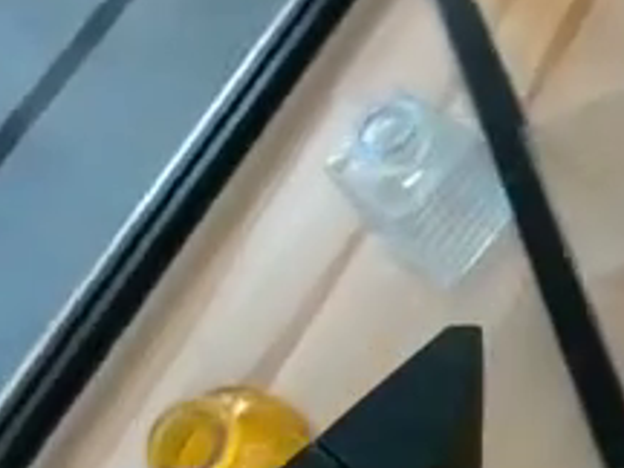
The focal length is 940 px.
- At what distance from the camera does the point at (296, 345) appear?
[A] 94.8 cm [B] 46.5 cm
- [B] 46.5 cm
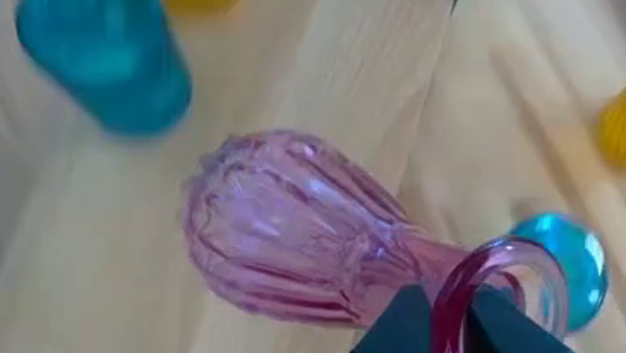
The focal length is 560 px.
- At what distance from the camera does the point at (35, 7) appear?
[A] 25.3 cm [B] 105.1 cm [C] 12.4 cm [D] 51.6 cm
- [A] 25.3 cm
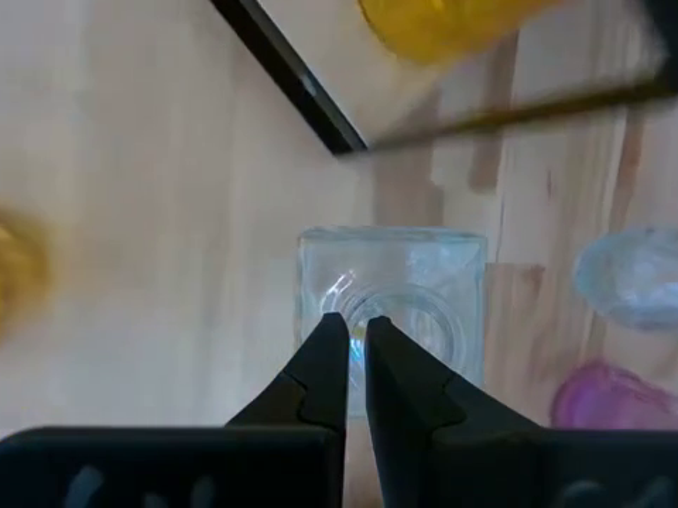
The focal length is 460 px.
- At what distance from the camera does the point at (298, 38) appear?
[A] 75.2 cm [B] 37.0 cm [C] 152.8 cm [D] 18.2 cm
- [D] 18.2 cm
